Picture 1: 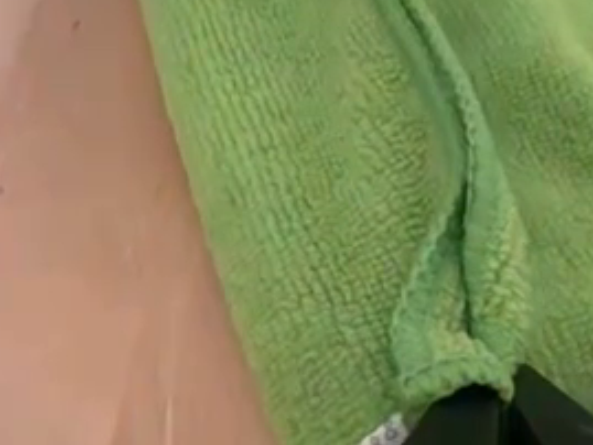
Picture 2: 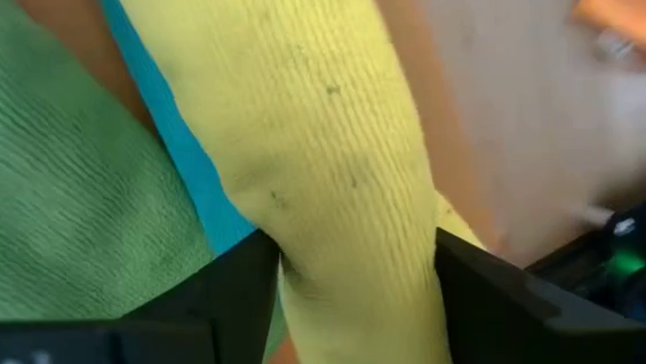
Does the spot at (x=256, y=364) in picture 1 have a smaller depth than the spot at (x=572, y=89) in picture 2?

Yes

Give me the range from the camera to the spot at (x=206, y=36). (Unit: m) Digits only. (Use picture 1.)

0.160

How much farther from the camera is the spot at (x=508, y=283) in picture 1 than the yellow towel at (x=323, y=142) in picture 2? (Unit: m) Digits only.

0.032

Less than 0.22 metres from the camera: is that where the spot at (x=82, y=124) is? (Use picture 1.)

Yes

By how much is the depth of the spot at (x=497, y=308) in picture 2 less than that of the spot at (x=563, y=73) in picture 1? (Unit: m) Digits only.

0.070

